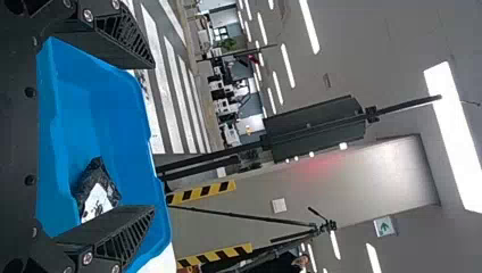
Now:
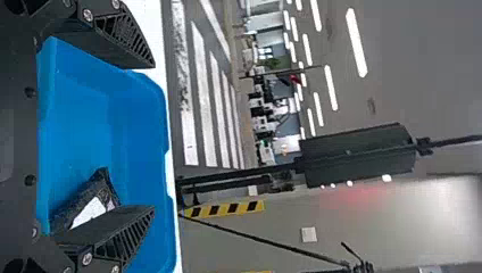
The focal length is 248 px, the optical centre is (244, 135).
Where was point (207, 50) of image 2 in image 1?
[161, 35]
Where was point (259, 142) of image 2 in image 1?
[223, 125]
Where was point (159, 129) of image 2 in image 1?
[140, 118]
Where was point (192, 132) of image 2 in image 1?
[155, 121]
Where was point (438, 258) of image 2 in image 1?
[385, 211]
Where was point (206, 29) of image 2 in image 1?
[156, 11]
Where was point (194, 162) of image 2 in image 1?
[161, 150]
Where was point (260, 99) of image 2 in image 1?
[220, 82]
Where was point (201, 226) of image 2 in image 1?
[179, 211]
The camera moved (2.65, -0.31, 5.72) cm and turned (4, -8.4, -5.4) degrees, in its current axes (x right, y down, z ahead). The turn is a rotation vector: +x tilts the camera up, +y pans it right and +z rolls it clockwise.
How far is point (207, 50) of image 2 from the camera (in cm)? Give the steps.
Match in image 1: (161, 35)
Lens distortion: small
With the camera's turn undone = (161, 35) rotated by (-4, 8.4, 5.4) degrees = (210, 52)
Disparity in x = 210 - 207 = 3 px, too small to triangulate
Depth: about 430.9 cm
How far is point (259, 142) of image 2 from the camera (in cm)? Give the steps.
Match in image 1: (223, 125)
Lens distortion: small
With the camera's turn undone = (223, 125) rotated by (-4, 8.4, 5.4) degrees = (260, 142)
Disparity in x = 260 - 259 = 1 px, too small to triangulate
Depth: about 969.9 cm
